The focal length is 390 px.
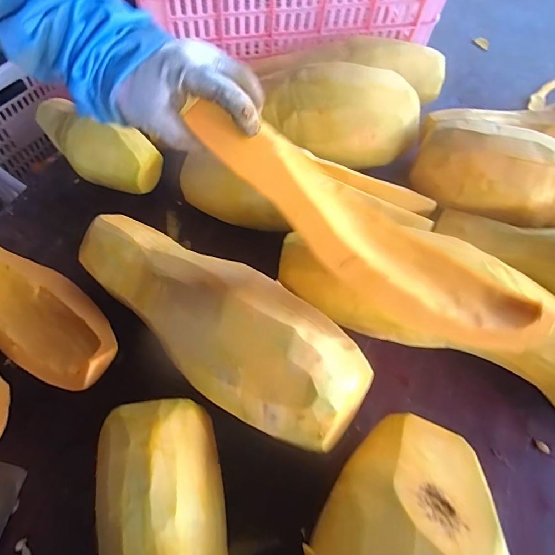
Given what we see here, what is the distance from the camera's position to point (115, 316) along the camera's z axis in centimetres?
47.4

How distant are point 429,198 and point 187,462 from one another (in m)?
0.408

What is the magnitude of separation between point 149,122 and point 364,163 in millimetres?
318

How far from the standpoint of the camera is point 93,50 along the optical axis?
0.293m

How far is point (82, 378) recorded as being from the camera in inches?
14.83

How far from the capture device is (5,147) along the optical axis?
35.08 inches

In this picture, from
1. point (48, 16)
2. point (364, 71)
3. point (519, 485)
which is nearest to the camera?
point (48, 16)

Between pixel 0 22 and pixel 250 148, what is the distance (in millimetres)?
219

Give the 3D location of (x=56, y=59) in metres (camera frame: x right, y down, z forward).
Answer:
(-0.182, -0.180, 0.297)

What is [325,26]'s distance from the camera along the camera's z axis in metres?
0.625

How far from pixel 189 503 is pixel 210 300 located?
16.2cm

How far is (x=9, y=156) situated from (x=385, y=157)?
91.0 cm

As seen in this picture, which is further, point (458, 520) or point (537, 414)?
point (537, 414)

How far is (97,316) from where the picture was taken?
0.431 m

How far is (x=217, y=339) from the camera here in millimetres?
347

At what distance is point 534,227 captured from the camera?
1.619 feet

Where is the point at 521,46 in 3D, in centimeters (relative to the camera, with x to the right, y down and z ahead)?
(49.2, -47.0, 81.0)

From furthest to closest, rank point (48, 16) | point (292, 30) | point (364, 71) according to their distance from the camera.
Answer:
point (292, 30), point (364, 71), point (48, 16)

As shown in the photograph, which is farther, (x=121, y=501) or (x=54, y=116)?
(x=54, y=116)

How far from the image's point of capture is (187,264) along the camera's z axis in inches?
15.83

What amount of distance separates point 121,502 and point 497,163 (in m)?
0.514

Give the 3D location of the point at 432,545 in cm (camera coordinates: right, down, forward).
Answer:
(10.1, 17.7, 28.7)
